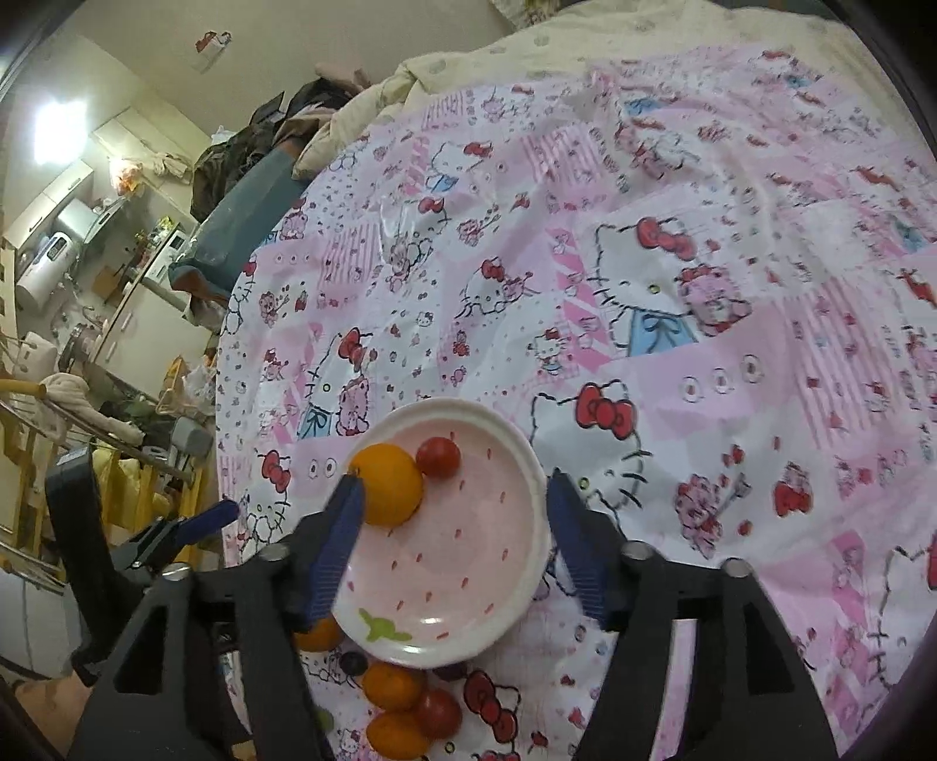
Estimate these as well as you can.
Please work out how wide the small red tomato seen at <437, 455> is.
3.3 cm.

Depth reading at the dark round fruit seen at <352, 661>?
22.2 cm.

